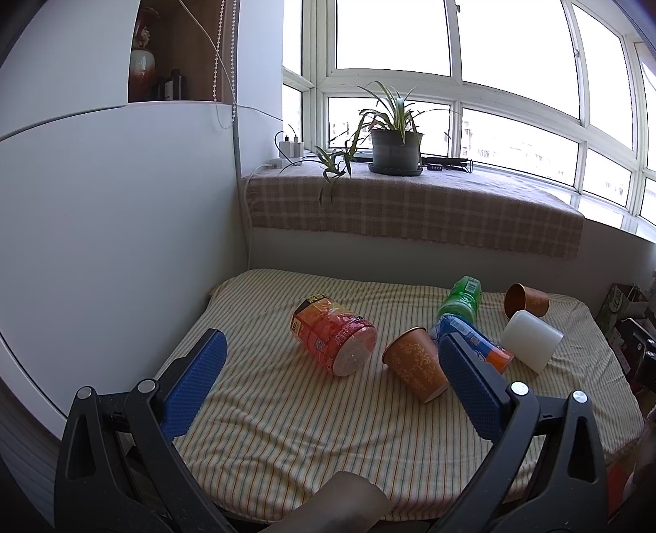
1. Along the viewing direction, how far away is pixel (221, 308)?
44.7 cm.
2. Along the viewing direction, how far away is pixel (228, 165)?
53.7 cm.
3. Along the viewing direction, how far away is pixel (176, 265)?
42.5 cm.
4. Along the viewing direction, how far away is pixel (254, 422)?
24.9 cm.
5. Along the viewing direction, how far away is pixel (491, 398)?
6.0 cm.
6. Along the viewing direction, how far away is pixel (515, 160)?
100.7 cm.
7. Distance of pixel (258, 373) from the lens?
31.8 cm.
